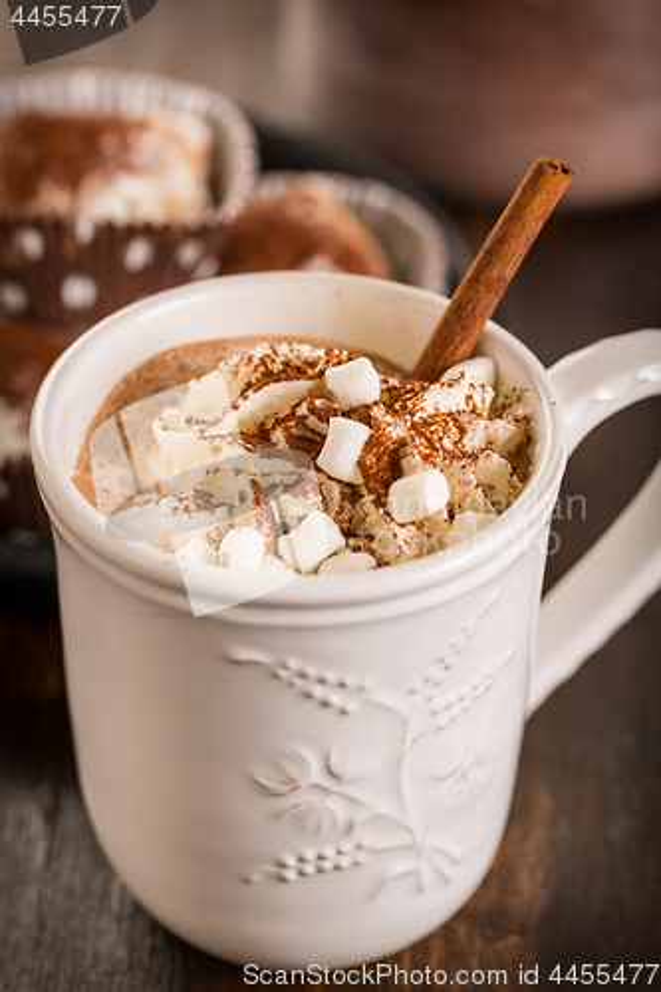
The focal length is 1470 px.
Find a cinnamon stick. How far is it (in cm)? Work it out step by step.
Pixel: (493, 268)
Opposite edges: (425, 379), (558, 159)
Size in the image = sqrt((558 - 425)^2 + (379 - 159)^2) = 257 px
Physical size: about 3.9 cm
Distance from the camera = focal length * physical size / size in the image = 1470 * 3.9 / 257 = 22.3 cm
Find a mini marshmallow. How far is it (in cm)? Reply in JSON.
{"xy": [344, 449], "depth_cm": 20.8}
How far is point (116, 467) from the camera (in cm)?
22.2
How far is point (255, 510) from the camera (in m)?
0.209
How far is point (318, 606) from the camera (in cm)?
18.8
